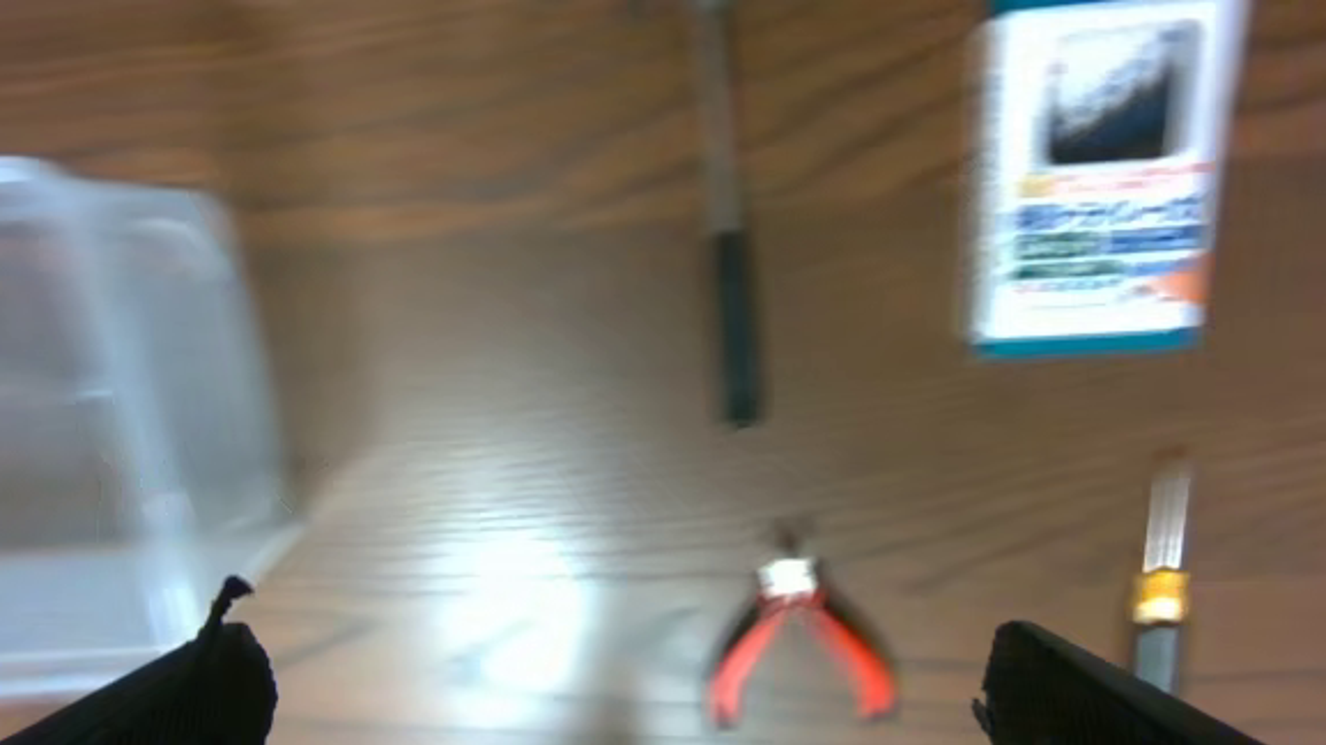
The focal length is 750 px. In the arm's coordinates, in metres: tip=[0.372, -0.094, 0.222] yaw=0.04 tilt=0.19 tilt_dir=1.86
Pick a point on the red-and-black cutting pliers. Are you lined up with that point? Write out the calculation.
Red-and-black cutting pliers: at (793, 594)
Where the gripper would land: (649, 360)
Gap right in the image ~ 0.067 m
Gap up in the image ~ -0.107 m
Image right, in the arm's axes = (cos(yaw), sin(yaw)) = (cos(0.04), sin(0.04)) = (0.999, 0.040)
Image up, in the arm's axes = (-sin(yaw), cos(yaw)) = (-0.040, 0.999)
Move = gap right * image right + gap up * image up = 0.067 * (0.999, 0.040) + (-0.107) * (-0.040, 0.999) = (0.071, -0.104) m
Target = tip + move = (0.372, -0.094) + (0.071, -0.104) = (0.443, -0.198) m
Length of the move = sqrt(0.071**2 + (-0.104)**2) = 0.126 m
Lined up (within 0.02 m)? 0.126 >= 0.02, so no
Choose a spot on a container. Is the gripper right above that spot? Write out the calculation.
Container: at (88, 486)
Where the gripper would land: (649, 360)
Gap right in the image ~ -0.275 m
Gap up in the image ~ -0.068 m
Image right, in the arm's axes = (cos(yaw), sin(yaw)) = (cos(0.04), sin(0.04)) = (0.999, 0.040)
Image up, in the arm's axes = (-sin(yaw), cos(yaw)) = (-0.040, 0.999)
Move = gap right * image right + gap up * image up = -0.275 * (0.999, 0.040) + (-0.068) * (-0.040, 0.999) = (-0.272, -0.079) m
Target = tip + move = (0.372, -0.094) + (-0.272, -0.079) = (0.100, -0.173) m
Length of the move = sqrt((-0.272)**2 + (-0.079)**2) = 0.283 m
Lined up (within 0.02 m)? 0.283 >= 0.02, so no
